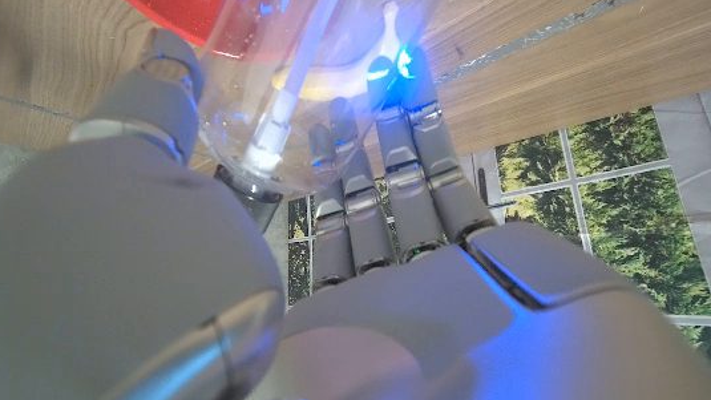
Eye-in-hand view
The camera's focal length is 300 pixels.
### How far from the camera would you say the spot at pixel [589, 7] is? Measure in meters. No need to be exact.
0.28 m.

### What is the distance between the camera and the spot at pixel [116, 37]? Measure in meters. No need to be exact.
0.33 m.

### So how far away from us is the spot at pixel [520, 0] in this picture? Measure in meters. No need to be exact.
0.28 m.

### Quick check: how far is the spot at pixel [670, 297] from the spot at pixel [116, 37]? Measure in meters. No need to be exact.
0.75 m.

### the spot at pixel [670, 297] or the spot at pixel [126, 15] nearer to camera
The spot at pixel [126, 15].

